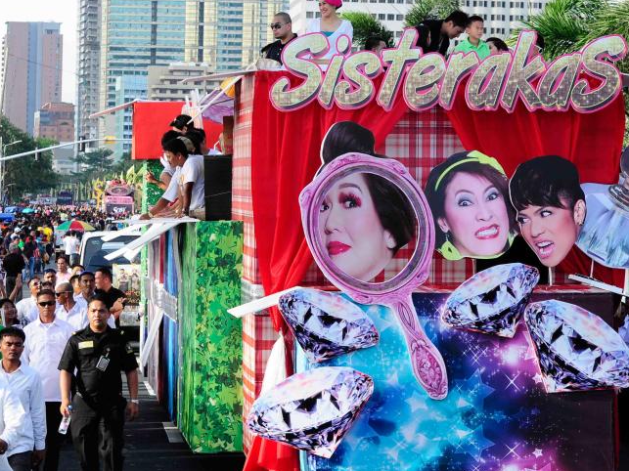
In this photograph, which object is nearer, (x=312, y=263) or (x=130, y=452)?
(x=312, y=263)

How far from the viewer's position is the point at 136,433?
1480 centimetres

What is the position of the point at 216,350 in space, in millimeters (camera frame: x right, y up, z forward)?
(-875, -1028, 11788)

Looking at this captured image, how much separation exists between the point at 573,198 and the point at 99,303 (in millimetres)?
3908

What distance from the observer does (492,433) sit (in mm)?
10472

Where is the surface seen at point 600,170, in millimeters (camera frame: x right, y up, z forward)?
(2356, 537, 10892)

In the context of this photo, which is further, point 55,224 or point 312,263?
point 55,224

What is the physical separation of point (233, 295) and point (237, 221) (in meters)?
0.67

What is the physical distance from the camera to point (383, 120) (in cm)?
1052

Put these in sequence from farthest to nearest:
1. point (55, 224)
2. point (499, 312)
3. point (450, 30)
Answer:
point (55, 224) > point (450, 30) > point (499, 312)

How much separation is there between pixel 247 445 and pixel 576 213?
3.42m

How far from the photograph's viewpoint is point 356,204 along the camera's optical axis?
10.5 m

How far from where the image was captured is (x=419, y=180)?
10664 millimetres

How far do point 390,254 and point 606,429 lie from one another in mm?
2246

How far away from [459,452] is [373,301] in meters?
1.38

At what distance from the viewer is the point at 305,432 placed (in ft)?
33.5

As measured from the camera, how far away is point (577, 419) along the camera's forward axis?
1059 cm

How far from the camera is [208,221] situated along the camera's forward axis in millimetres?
12127

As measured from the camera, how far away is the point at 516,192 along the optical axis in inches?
416

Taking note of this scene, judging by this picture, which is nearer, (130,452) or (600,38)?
(600,38)

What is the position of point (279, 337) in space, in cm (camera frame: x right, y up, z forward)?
(-29, -84, 1085)

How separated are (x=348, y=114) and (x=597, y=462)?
343 cm

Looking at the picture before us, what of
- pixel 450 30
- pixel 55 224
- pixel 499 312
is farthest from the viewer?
pixel 55 224
